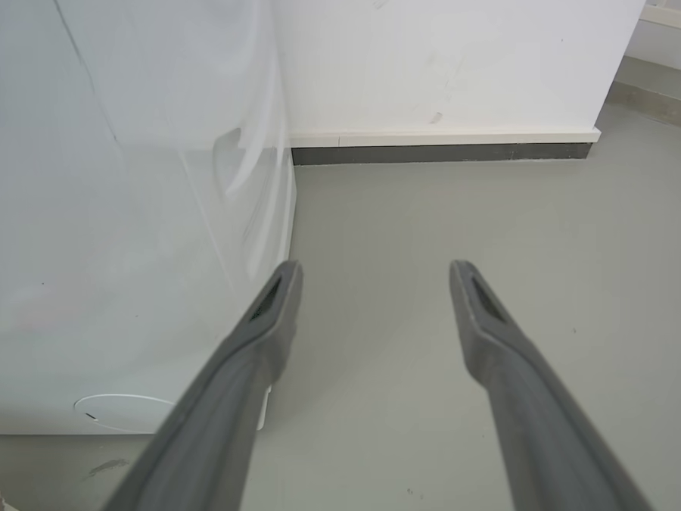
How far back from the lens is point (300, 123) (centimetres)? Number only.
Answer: 79.8
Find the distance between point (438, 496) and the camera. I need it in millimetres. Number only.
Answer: 382
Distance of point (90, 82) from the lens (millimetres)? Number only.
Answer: 152
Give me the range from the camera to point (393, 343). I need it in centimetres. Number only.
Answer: 52.1
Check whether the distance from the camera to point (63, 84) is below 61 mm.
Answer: No.
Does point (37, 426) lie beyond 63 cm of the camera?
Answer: No.
